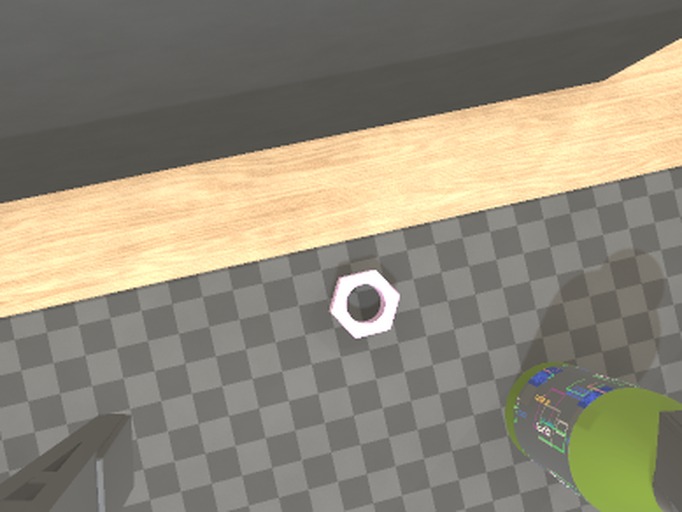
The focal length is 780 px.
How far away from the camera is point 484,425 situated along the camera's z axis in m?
0.432

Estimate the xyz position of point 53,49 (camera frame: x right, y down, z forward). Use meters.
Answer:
(-0.190, -0.137, 0.523)

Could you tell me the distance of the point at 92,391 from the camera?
1.356 feet

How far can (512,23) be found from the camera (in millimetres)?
720

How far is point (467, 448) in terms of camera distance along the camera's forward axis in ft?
1.414

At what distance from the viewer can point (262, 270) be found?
0.422 m

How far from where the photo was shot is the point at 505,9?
66.4cm

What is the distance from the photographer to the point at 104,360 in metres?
0.414

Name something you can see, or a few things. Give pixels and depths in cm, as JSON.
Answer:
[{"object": "nut", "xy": [383, 314], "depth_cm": 41.0}, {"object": "bottle", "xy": [595, 439], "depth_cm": 32.2}]

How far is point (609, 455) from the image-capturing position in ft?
1.033

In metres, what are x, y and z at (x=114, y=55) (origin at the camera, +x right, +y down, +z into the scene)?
(-0.161, -0.143, 0.562)
